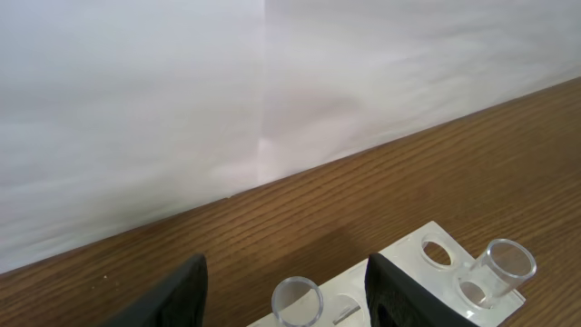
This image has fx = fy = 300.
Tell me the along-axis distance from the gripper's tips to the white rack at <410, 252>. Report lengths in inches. about 1.9 inches
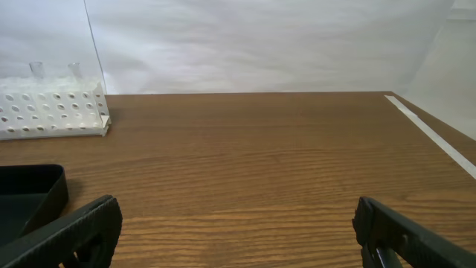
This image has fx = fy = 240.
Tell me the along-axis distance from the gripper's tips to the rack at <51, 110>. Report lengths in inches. about 11.6 inches
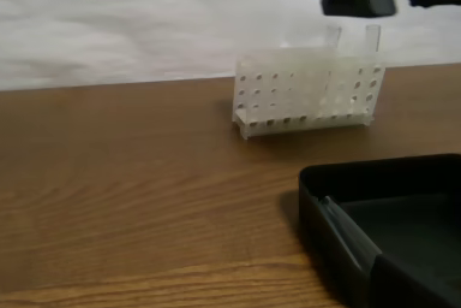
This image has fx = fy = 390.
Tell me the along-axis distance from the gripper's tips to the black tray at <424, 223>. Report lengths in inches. about 8.8 inches
